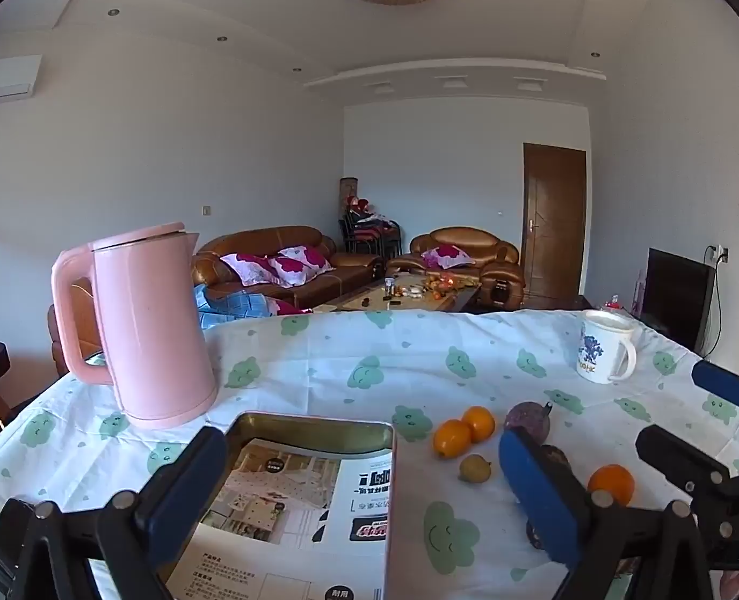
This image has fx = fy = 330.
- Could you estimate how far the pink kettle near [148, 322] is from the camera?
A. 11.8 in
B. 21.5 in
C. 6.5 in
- A
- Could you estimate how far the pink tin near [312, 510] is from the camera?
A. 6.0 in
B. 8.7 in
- B
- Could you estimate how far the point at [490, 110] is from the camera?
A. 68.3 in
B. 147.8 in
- B
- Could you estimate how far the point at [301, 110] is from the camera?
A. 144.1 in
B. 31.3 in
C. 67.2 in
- A
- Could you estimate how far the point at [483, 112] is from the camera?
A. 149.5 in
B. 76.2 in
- A
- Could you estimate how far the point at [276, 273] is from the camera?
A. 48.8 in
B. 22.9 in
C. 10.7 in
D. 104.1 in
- D
